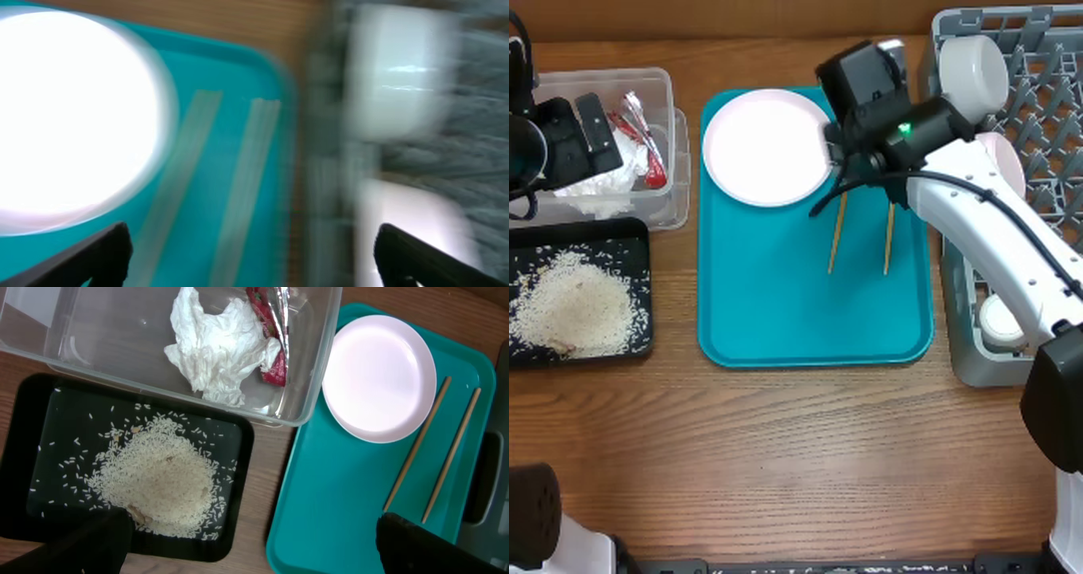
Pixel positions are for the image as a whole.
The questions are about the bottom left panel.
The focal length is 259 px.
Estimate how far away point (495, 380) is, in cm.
42.2
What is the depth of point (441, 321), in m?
0.42
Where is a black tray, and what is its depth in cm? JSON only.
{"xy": [36, 423], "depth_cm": 31.2}
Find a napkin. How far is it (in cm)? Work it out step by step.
Pixel: (215, 346)
Edge pixels: (176, 339), (269, 358)
Size in pixels = √((269 − 176)² + (358 − 339)²) = 95 px
Real size ≈ 12.0 cm
Distance from the camera = focal length × real size ÷ size in pixels = 259 × 12.0 ÷ 95 = 32.7 cm
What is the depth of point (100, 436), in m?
0.33
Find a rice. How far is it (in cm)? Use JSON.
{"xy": [159, 478], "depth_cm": 34.3}
